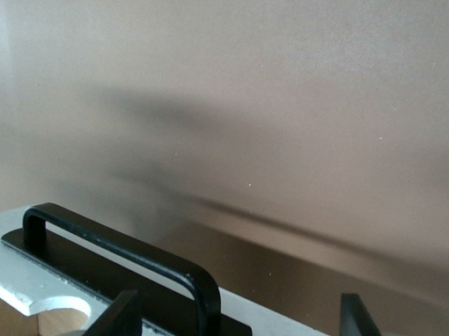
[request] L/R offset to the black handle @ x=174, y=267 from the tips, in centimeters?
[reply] left 3.5
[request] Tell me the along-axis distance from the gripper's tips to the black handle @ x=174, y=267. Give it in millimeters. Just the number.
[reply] 8
